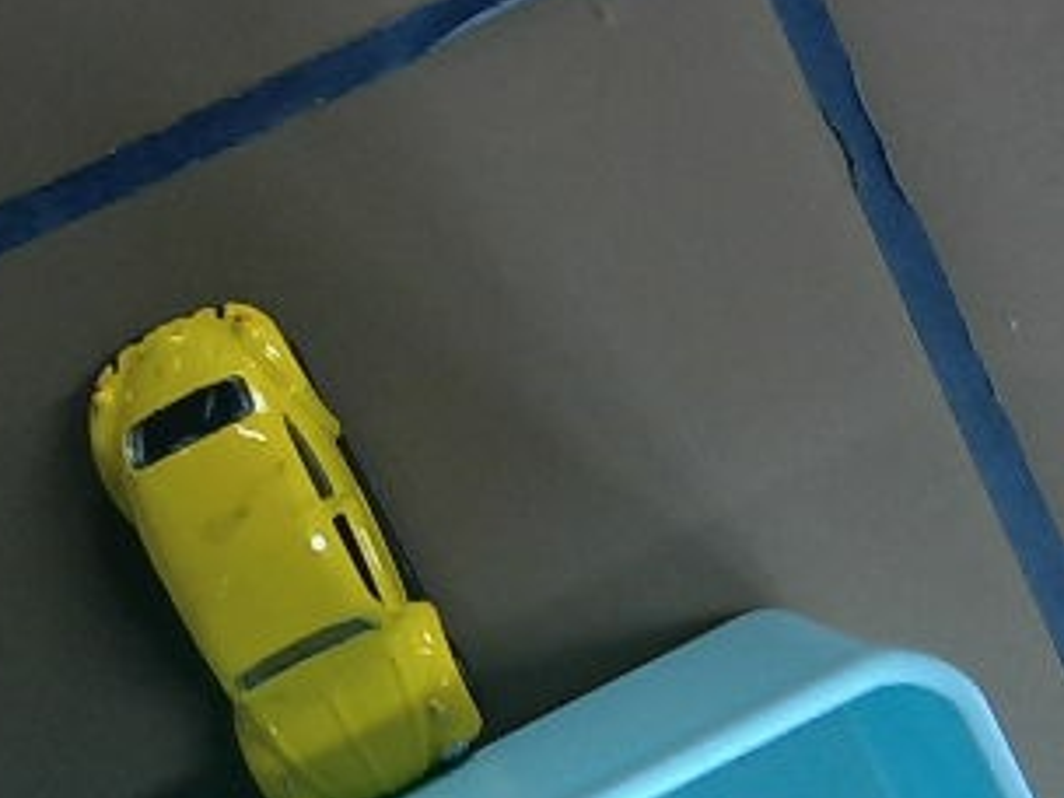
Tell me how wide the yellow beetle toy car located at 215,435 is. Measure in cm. 4.4 cm
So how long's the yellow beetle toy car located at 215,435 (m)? I'd guess 0.104 m.
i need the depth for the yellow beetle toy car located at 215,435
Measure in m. 0.307 m, roughly.
